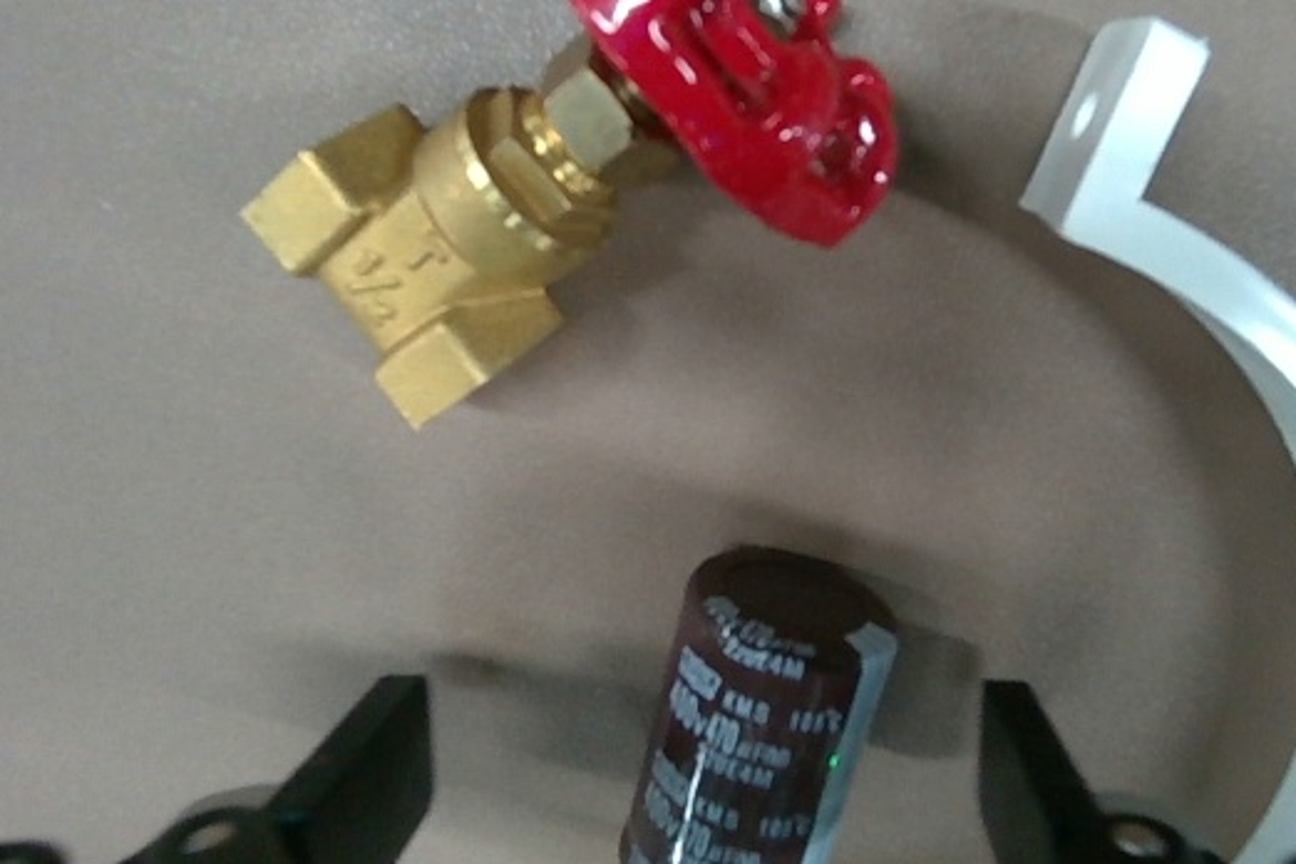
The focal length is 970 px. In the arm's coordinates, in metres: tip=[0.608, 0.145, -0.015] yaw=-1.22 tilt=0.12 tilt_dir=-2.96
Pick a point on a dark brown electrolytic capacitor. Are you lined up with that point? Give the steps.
Dark brown electrolytic capacitor: at (758, 768)
Going straight down, the gripper lands at: (704, 734)
Error right in the image ≈ 0.011 m
Error up in the image ≈ 0.019 m (measured parallel to the ground, though from here the point appears below the landing spot)
Image right, in the arm's axes = (cos(yaw), sin(yaw)) = (cos(-1.22), sin(-1.22)) = (0.344, -0.939)
Image up, in the arm's axes = (-sin(yaw), cos(yaw)) = (0.939, 0.344)
Move = error right × image right + error up × image up = 0.011 × (0.344, -0.939) + 0.019 × (0.939, 0.344) = (0.022, -0.004) m
New position = tip + move = (0.608, 0.145) + (0.022, -0.004) = (0.630, 0.141) m
Length of the move = √(0.022² + (-0.004)²) = 0.022 m
Lined up (within 0.02 m)? 0.022 ≥ 0.02, so no
